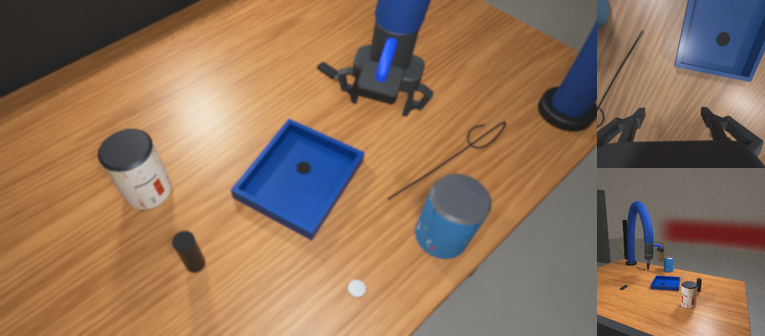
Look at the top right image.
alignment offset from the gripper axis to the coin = 0.09 m to the right, then 0.10 m up.
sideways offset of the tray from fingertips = 0.10 m to the right.
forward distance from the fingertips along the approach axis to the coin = 0.07 m.
